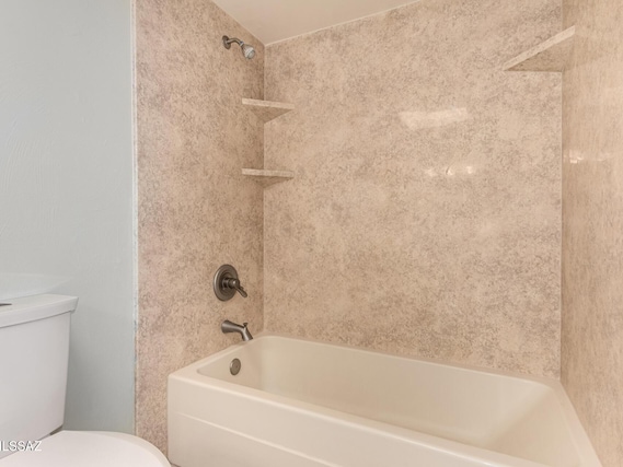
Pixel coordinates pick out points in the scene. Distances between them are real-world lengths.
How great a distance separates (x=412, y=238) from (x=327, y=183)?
0.55 m

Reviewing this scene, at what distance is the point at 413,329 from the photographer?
174 cm

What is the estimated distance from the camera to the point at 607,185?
0.95 meters

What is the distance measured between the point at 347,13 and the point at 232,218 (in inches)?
48.3

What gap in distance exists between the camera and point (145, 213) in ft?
4.32

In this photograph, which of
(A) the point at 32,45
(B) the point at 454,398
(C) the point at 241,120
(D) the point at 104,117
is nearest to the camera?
(A) the point at 32,45

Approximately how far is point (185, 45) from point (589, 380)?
194 cm

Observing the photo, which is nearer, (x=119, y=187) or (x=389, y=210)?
(x=119, y=187)

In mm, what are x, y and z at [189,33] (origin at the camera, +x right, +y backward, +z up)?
(-547, -1524, 899)

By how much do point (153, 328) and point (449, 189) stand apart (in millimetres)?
1442

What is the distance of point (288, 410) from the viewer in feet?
3.80

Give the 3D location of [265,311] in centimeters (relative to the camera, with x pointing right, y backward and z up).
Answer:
(-29, -213, -48)

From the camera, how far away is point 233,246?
1846 millimetres

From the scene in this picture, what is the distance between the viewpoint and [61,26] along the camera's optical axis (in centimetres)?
105

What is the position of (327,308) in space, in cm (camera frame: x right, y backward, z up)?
(9, -195, -43)

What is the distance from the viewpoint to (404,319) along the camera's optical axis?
176 centimetres

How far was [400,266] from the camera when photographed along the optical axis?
1763 mm

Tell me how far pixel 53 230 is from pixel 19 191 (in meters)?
0.14

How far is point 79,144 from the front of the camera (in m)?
1.10

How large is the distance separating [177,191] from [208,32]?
2.66 ft

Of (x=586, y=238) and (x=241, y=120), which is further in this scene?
(x=241, y=120)

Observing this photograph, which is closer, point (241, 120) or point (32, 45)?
point (32, 45)

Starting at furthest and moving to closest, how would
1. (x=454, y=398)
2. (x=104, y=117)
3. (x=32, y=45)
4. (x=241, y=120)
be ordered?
(x=241, y=120)
(x=454, y=398)
(x=104, y=117)
(x=32, y=45)
